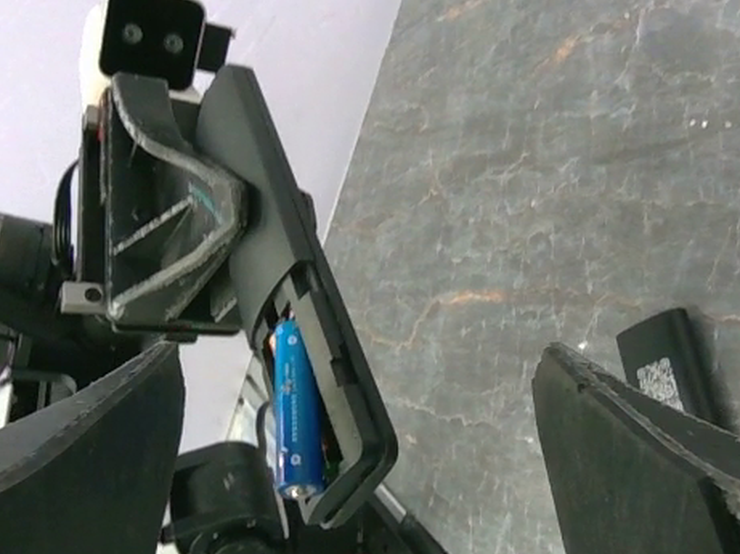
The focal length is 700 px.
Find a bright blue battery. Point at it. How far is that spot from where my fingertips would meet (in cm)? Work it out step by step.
Where the fingertips would meet: pixel (358, 356), depth: about 15.0 cm
Bright blue battery: pixel (300, 472), depth: about 15.1 cm
Ahead = object depth - fingertip depth = 15.1 - 15.0 = 0.1 cm
Right of the fingertips: about -1.2 cm
Down from the fingertips: about 2.5 cm
Distance = sqrt(ahead^2 + right^2 + down^2) = sqrt(0.1^2 + (-1.2)^2 + 2.5^2) = 2.8 cm
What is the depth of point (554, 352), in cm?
13.8
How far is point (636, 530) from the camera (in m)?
0.094
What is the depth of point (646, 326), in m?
0.337
